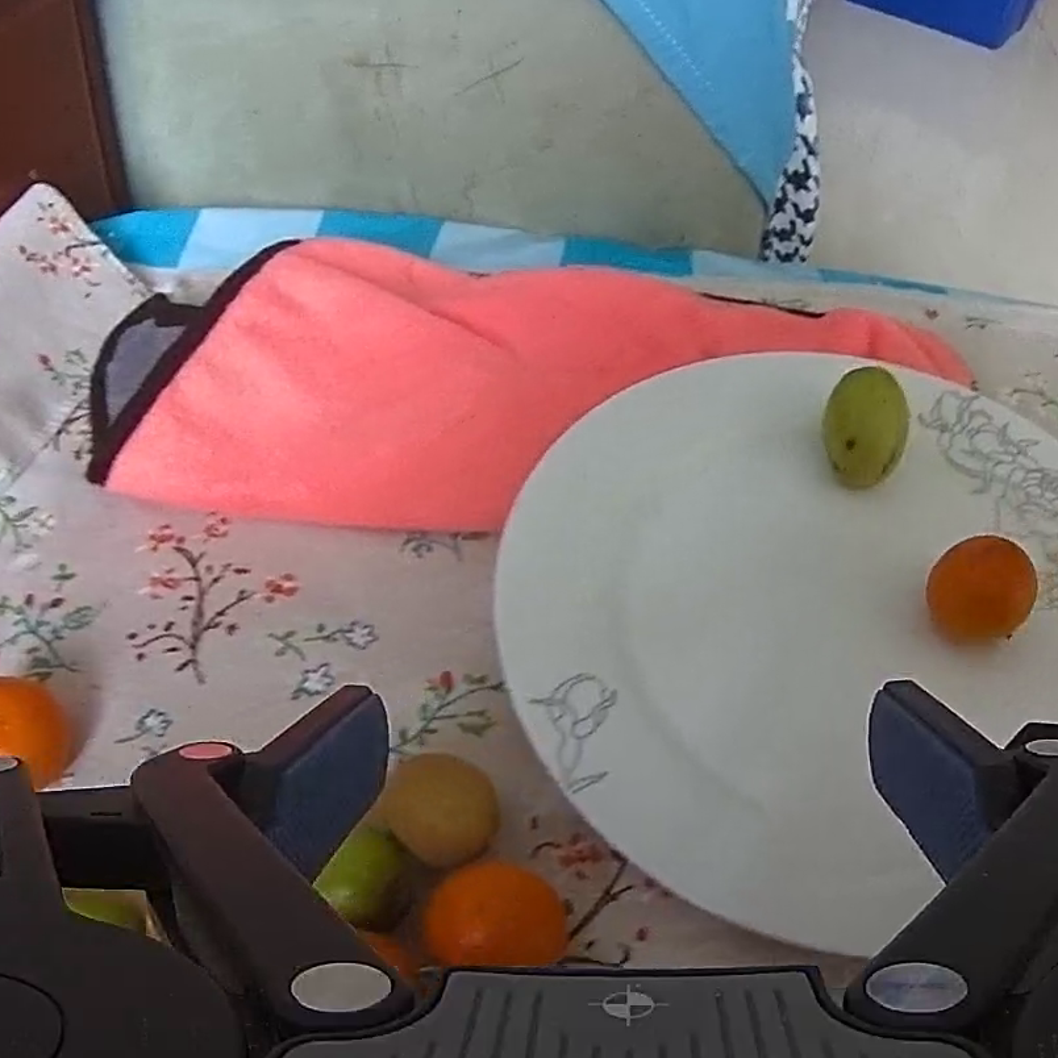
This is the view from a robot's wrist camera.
If a sideways scanning beam hits the small green fruit at pixel 867,407 after the small orange fruit at pixel 5,716, is it travelling toward the left or right?
Answer: right
Suppose a fan blew on the small orange fruit at pixel 5,716 from the side that faces away from the centre of the picture. Which way would it get pushed, left or right?
Answer: right
Would the round white ceramic plate at pixel 707,609 be left of centre in a horizontally flipped copy of this image?
Answer: yes
